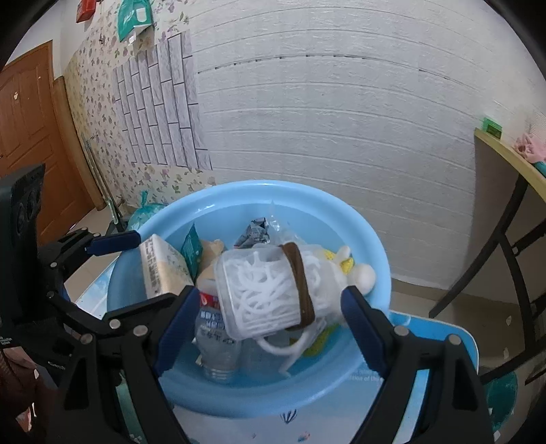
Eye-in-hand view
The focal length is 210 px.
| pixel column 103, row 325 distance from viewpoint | 8cm |
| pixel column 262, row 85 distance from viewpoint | 51cm |
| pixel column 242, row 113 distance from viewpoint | 60cm |
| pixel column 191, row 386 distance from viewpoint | 10cm |
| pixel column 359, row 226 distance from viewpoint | 19cm |
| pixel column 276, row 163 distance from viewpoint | 68cm |
